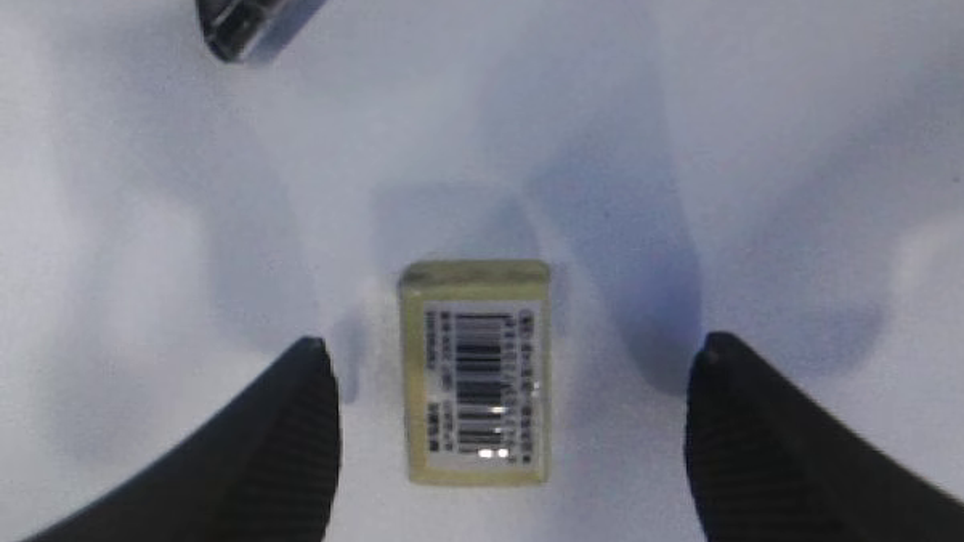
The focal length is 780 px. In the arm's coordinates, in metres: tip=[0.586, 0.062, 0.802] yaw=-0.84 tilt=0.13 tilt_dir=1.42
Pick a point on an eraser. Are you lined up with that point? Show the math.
Eraser: pixel (477, 372)
Where the gripper would land: (509, 356)
Gap right in the image ≈ -0.004 m
Gap up in the image ≈ 0.001 m
Image right, in the arm's axes = (cos(yaw), sin(yaw)) = (cos(-0.84), sin(-0.84)) = (0.667, -0.745)
Image up, in the arm's axes = (-sin(yaw), cos(yaw)) = (0.745, 0.667)
Move = gap right × image right + gap up × image up = -0.004 × (0.667, -0.745) + 0.001 × (0.745, 0.667) = (-0.002, 0.004) m
Goal = tip + move = (0.586, 0.062) + (-0.002, 0.004) = (0.584, 0.066) m
Length of the move = √((-0.002)² + 0.004²) = 0.004 m
Lined up (within 0.02 m)? 0.004 < 0.02, so yes
